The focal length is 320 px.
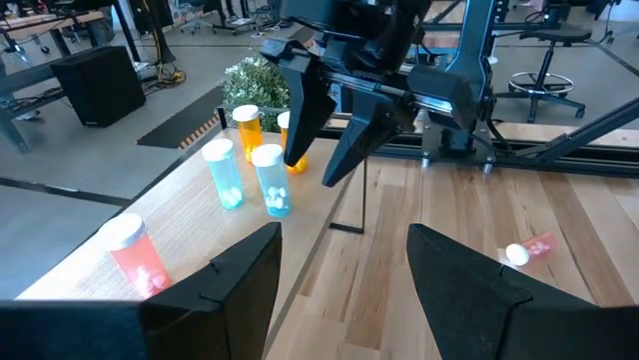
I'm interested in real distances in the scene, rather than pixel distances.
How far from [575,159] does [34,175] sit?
3053mm

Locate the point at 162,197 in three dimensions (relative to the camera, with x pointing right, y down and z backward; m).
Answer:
(-0.164, 0.015, -0.331)

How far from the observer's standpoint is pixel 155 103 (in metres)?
3.290

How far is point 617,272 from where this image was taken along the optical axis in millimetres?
389

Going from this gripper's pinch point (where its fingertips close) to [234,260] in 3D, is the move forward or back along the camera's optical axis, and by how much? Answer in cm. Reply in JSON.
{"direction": "back", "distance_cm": 3.4}

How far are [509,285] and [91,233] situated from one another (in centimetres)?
215.7

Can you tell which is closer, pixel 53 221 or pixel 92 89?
pixel 53 221

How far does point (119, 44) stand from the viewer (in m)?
3.632

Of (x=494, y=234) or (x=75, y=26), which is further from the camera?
(x=75, y=26)

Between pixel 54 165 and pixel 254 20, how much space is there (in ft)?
12.715

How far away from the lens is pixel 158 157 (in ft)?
7.902

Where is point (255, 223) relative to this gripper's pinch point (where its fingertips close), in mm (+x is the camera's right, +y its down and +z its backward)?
(-69, 17, -178)

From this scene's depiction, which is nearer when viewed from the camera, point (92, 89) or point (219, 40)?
point (92, 89)

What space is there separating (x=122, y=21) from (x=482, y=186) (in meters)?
4.275

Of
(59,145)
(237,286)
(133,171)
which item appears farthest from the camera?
(59,145)

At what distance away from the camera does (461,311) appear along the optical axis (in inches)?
2.98

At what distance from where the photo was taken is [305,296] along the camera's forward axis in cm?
39.6

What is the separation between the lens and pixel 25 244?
5.668 ft

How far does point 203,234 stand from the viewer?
0.281 meters

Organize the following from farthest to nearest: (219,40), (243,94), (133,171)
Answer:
(219,40)
(133,171)
(243,94)

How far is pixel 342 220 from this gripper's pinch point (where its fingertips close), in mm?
394

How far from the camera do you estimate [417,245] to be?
97mm

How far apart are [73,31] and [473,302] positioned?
13.602ft

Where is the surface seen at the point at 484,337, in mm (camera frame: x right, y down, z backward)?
(34, 33, -68)

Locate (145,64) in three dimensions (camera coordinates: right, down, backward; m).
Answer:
(-2.043, -1.366, -3.714)

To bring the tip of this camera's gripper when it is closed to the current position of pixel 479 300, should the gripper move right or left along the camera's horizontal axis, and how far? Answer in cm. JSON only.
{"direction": "right", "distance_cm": 2.4}

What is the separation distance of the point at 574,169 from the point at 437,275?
618 mm
